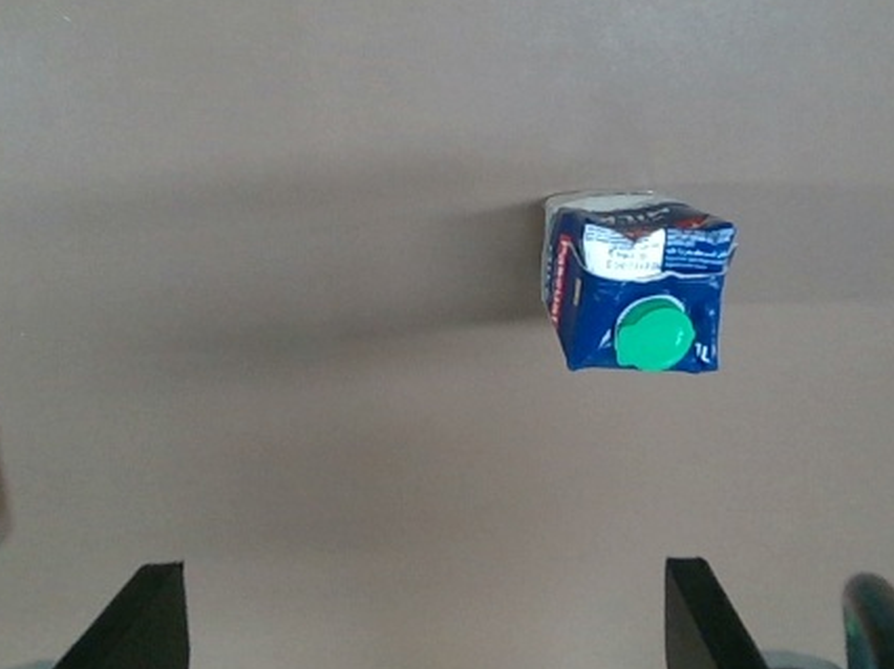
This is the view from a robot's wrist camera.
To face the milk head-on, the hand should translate 81 millimetres to the right and 34 millimetres up.
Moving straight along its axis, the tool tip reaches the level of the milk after 184 millimetres.
